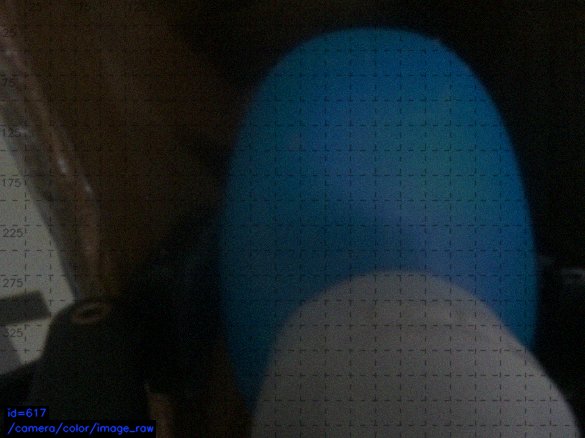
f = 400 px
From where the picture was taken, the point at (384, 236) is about 67 mm away.
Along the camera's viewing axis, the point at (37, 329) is 298 mm out.
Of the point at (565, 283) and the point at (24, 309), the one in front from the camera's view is the point at (565, 283).
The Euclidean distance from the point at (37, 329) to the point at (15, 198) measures 101 mm.
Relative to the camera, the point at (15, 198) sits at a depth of 265 mm.
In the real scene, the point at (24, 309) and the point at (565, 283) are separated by 335 mm, point to point.
